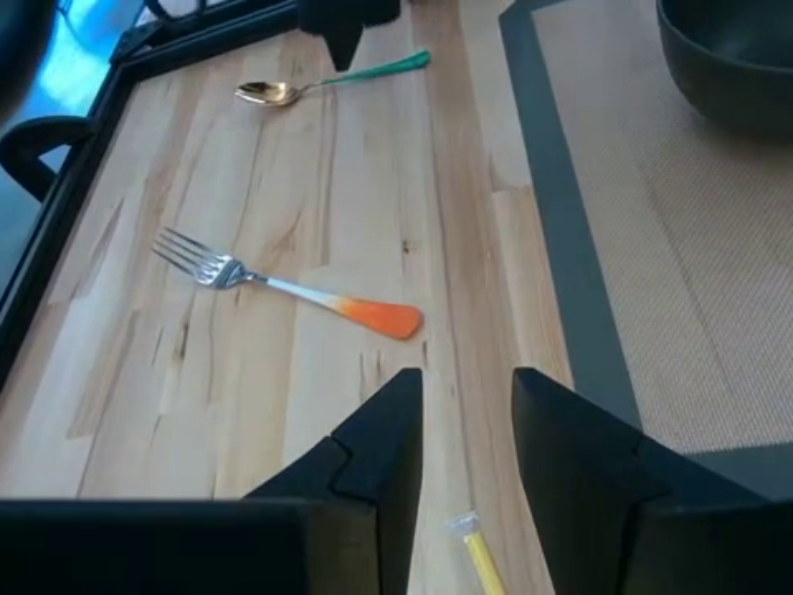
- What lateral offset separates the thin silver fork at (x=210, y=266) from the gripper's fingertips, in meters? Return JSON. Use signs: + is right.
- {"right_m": -0.165}
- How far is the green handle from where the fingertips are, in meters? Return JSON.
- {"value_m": 0.414}
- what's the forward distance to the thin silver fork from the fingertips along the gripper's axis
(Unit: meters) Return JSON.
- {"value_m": 0.278}
